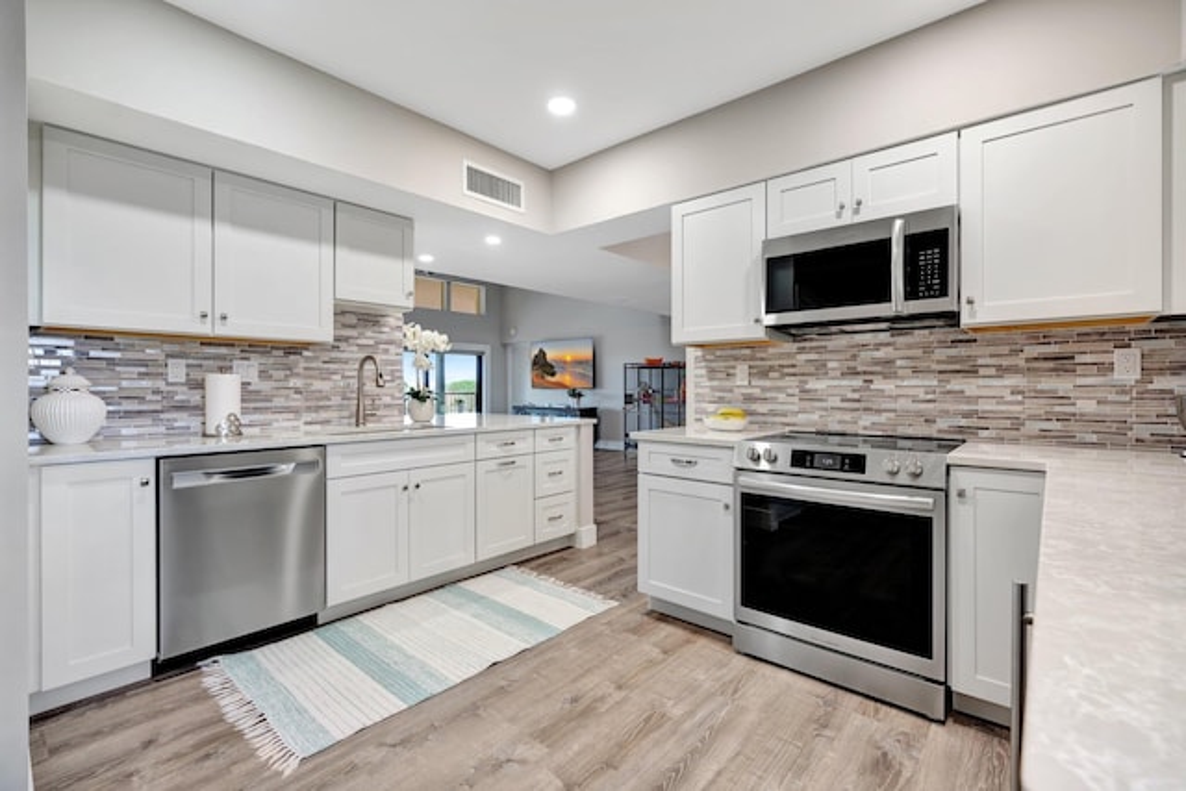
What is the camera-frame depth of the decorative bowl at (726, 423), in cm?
280.6
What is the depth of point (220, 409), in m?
2.732
